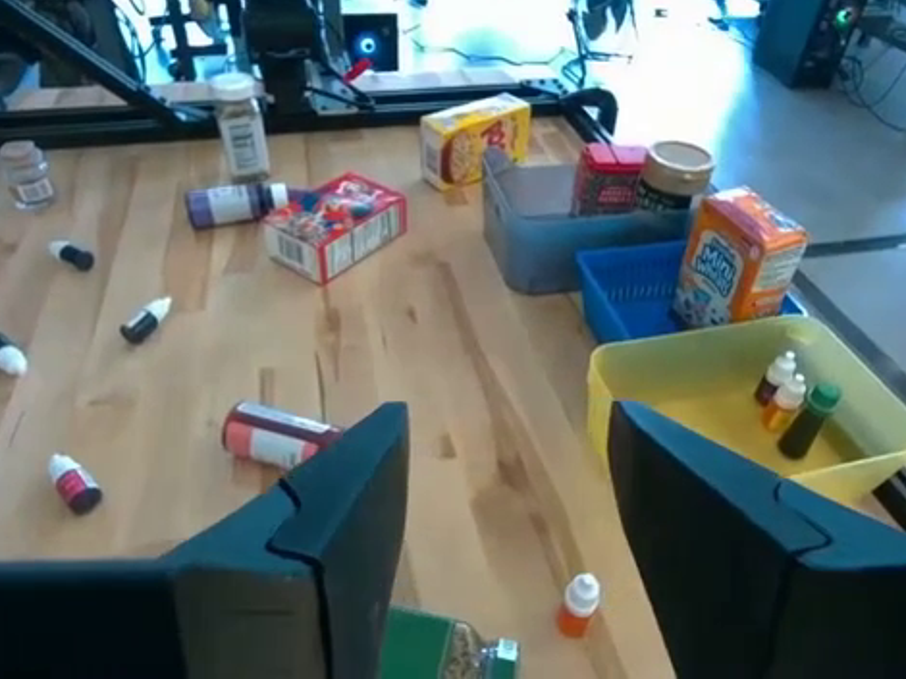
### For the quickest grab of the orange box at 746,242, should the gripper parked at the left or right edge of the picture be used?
right

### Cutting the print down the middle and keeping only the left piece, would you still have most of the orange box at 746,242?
no

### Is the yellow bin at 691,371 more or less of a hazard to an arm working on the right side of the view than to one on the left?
more

